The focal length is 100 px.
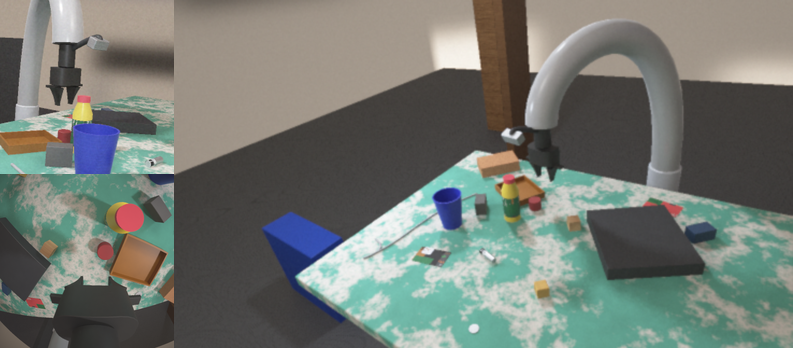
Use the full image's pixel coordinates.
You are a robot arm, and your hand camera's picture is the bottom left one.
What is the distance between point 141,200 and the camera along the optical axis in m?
0.183

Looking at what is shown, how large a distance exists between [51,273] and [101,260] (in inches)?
5.59

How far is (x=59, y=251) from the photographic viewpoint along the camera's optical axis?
0.256 m

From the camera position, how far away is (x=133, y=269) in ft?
0.814

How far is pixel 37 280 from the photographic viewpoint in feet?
0.855

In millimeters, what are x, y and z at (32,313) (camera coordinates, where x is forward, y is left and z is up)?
(386, 247, -230)

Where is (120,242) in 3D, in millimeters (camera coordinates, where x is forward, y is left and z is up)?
(229, -76, 43)

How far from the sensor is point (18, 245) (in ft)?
0.745

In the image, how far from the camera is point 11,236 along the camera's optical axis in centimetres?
21.9

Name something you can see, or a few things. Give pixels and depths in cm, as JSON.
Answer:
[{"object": "bottle", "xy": [124, 217], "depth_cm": 9.4}, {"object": "tray", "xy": [137, 260], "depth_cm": 23.8}, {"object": "block", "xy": [48, 248], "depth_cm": 22.6}, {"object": "box", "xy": [15, 259], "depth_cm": 24.5}, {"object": "cylinder", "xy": [105, 251], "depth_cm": 21.2}, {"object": "coin", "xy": [138, 293], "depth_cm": 27.7}]

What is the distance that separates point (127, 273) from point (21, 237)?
30.4 cm

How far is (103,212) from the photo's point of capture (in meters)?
0.208

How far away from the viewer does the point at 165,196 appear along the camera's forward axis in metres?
0.167

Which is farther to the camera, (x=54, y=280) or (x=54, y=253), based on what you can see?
(x=54, y=280)

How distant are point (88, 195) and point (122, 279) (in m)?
0.226

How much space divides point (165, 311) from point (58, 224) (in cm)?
237.1
